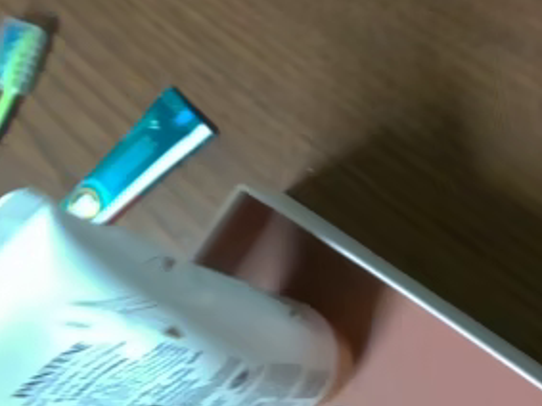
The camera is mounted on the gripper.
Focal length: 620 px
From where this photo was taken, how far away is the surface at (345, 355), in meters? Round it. 0.29
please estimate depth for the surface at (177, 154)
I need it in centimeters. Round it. 30
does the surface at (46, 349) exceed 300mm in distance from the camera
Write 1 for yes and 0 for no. 0
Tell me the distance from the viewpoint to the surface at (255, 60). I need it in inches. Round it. 12
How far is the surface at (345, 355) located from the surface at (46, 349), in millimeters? 192
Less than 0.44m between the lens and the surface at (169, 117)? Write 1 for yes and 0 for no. 1
